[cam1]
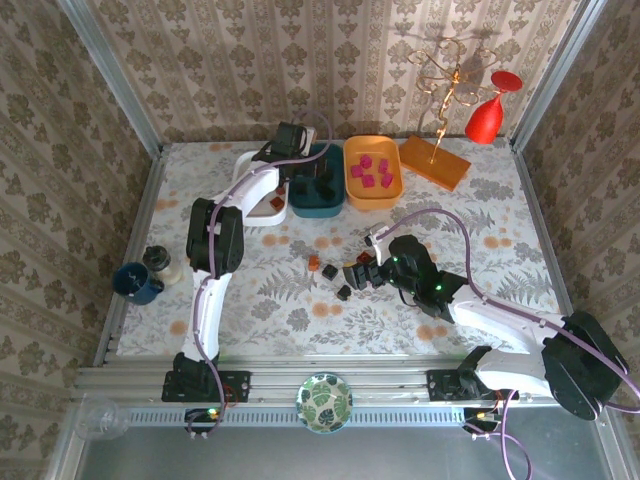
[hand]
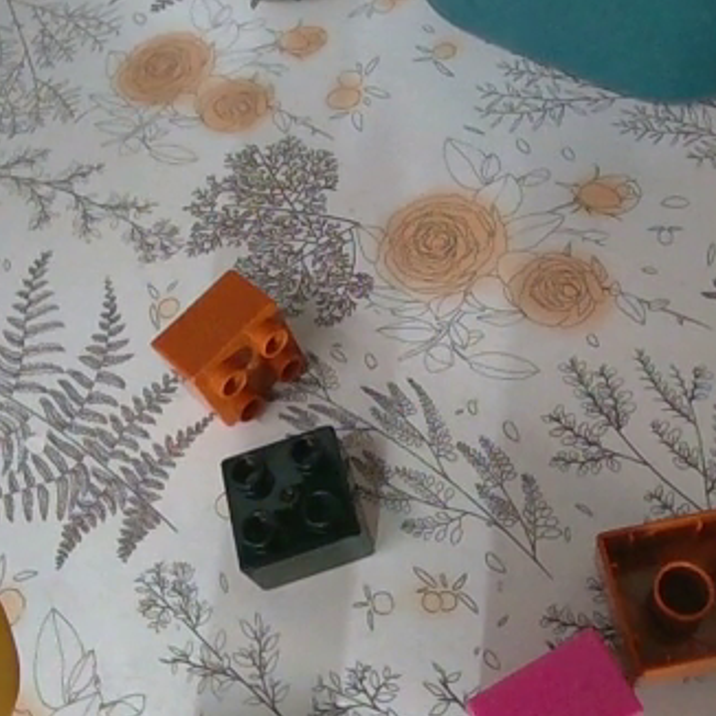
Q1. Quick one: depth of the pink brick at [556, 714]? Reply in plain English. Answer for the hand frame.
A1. Depth: 17.2 cm.

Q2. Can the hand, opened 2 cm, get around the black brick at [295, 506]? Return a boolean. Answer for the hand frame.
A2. false

